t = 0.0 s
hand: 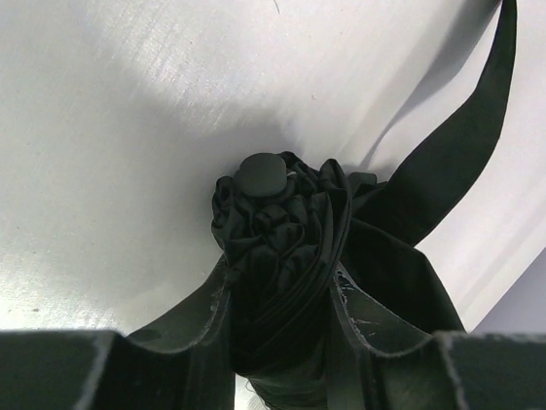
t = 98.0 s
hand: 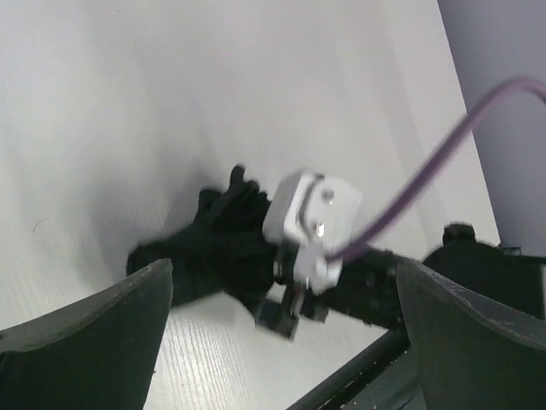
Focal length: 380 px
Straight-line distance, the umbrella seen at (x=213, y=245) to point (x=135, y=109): 14.8 centimeters.
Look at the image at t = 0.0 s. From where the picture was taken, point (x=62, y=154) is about 9.7 centimeters away.
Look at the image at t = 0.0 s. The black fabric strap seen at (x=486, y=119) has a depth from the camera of 16.8 centimeters.
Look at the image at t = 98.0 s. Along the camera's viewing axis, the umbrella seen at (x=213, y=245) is 28.5 centimeters out.
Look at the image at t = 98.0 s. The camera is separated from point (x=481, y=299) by 9.5 centimeters.
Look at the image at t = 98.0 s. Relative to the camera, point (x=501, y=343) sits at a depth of 7.3 centimeters.
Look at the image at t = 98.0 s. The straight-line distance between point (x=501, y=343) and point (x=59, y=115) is 32.8 centimeters.
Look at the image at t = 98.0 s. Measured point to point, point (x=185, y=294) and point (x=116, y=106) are 17.2 centimeters apart.
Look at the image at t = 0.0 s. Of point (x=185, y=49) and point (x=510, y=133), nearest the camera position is point (x=185, y=49).
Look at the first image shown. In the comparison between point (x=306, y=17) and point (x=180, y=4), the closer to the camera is point (x=180, y=4).
